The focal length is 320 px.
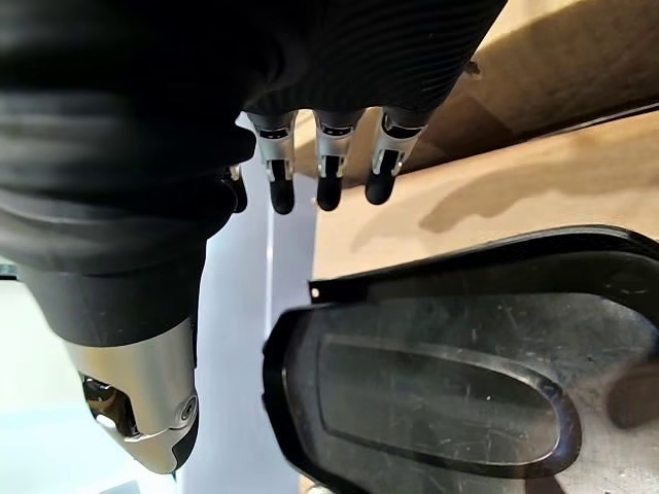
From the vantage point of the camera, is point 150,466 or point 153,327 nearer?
point 153,327

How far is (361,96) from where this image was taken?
0.271 feet

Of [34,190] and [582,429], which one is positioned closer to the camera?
[34,190]

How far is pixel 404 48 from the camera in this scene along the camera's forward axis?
2.61 inches

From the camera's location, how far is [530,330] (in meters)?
0.15

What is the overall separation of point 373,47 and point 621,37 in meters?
0.13

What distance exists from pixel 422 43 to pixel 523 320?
13.9 centimetres

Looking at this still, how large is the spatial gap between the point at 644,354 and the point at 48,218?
0.18m

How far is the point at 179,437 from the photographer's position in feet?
0.28

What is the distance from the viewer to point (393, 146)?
0.14m

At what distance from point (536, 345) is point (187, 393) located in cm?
15.2

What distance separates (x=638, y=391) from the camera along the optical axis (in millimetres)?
123

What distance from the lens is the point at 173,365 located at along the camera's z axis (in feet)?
0.23

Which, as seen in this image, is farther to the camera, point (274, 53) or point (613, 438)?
point (613, 438)

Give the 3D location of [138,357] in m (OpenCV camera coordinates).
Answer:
(-0.035, 0.019, 0.065)

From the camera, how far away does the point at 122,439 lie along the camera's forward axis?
0.257 feet

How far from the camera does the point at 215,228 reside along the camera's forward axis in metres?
0.06

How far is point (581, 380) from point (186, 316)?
0.16 m

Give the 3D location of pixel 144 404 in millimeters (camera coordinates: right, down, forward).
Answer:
(-38, 32, 73)

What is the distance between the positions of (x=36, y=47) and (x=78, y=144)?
0.01 m

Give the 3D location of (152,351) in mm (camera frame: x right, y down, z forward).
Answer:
(-33, 18, 66)

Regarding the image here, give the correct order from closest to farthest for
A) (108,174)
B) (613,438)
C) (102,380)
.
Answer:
1. (108,174)
2. (102,380)
3. (613,438)

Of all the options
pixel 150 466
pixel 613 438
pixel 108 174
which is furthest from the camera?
pixel 613 438
